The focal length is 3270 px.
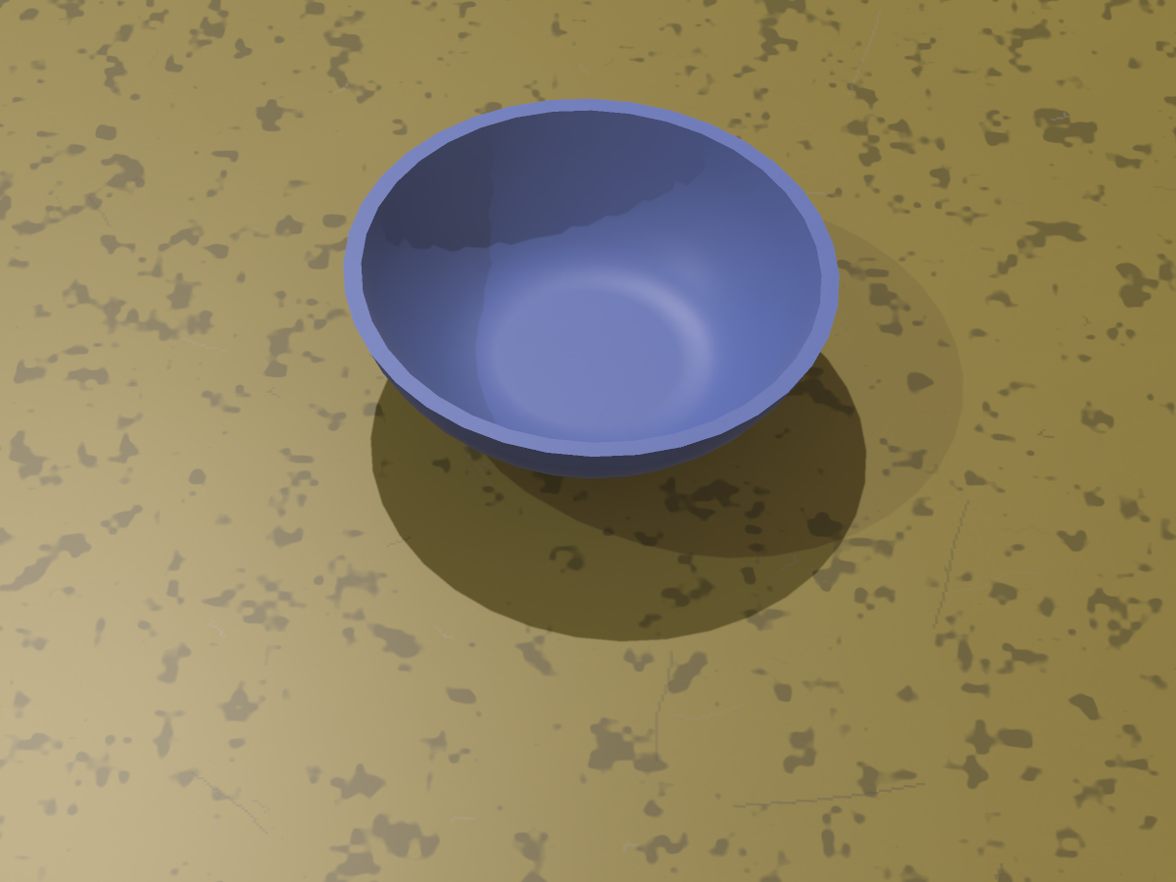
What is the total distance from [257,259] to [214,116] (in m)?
0.04

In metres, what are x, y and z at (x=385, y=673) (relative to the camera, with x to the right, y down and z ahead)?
(-0.032, 0.037, 0.524)

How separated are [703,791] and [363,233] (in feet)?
0.37

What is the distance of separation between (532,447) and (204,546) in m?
0.06

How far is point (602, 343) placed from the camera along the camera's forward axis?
1.864 feet

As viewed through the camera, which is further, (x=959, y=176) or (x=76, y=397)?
(x=959, y=176)

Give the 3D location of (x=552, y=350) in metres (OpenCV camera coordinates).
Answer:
(-0.006, -0.016, 0.566)

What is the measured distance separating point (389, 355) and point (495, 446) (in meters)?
0.02

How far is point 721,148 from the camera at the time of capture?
1.872ft

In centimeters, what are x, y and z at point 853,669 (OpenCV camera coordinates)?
(4.3, 3.7, 52.9)

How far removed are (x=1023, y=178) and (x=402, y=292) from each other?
0.403 ft

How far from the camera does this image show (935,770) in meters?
0.52

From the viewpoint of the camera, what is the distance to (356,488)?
55.0 cm

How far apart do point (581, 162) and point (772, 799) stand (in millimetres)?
128

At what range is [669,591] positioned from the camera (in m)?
0.54

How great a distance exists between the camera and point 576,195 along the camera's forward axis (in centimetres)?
58.0

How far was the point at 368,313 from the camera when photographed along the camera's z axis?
540mm

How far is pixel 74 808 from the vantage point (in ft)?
1.66

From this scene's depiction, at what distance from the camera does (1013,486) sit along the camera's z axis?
55.6cm
